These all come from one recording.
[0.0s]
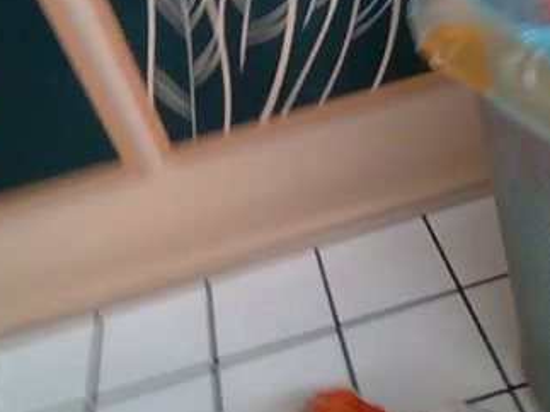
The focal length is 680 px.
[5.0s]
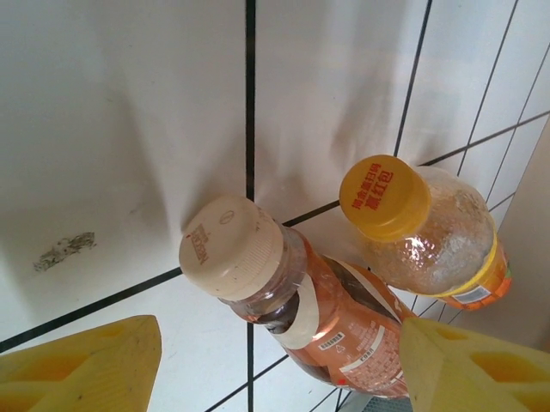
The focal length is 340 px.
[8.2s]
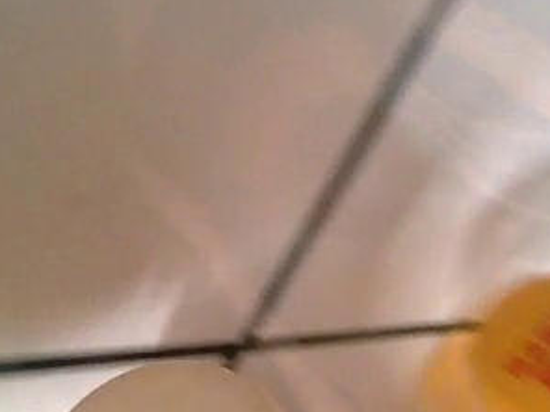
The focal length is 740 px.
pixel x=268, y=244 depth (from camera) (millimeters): 119
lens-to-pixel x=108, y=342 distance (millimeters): 112
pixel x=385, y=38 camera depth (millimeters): 104
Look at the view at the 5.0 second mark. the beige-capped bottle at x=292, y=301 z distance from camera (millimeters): 115
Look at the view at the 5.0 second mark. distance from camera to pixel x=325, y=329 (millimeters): 128
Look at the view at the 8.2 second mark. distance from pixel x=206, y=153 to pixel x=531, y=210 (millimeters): 91
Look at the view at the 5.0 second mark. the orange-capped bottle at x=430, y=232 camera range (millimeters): 141
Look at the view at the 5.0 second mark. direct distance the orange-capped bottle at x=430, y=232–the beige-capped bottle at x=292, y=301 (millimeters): 68
